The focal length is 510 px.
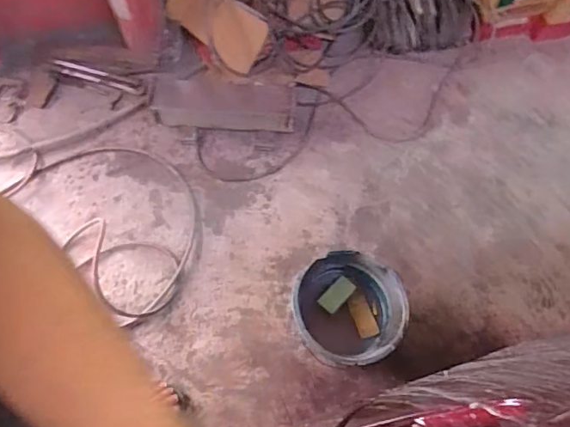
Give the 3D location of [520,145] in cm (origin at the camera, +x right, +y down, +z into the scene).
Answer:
(69.5, -20.0, 152.2)

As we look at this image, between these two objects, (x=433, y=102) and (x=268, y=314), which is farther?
(x=433, y=102)

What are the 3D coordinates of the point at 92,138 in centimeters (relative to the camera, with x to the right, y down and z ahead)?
(-56.5, -21.9, 150.7)

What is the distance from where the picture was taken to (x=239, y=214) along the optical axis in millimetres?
1478

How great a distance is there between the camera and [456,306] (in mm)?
1398

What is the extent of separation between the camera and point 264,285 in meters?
1.42

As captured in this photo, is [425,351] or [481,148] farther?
[481,148]

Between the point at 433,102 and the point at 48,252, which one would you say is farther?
the point at 433,102

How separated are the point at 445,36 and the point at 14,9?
3.961 ft

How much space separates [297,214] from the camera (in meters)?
1.48

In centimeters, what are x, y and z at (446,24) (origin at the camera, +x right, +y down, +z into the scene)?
(47.1, -55.1, 150.7)

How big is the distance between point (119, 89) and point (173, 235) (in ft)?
1.59

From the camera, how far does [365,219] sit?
4.827 feet

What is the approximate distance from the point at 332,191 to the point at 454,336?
52.4 centimetres

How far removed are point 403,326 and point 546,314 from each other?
1.494 feet

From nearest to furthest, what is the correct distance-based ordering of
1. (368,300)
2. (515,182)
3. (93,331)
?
(93,331) → (368,300) → (515,182)

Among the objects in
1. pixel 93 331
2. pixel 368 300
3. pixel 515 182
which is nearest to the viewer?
pixel 93 331

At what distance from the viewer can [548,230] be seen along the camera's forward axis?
56.81 inches

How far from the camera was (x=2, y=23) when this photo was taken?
4.535 ft

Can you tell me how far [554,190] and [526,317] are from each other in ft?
1.28

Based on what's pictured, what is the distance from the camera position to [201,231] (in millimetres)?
1462

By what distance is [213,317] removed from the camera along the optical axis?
1.39 m

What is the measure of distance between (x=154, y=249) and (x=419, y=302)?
0.75 meters
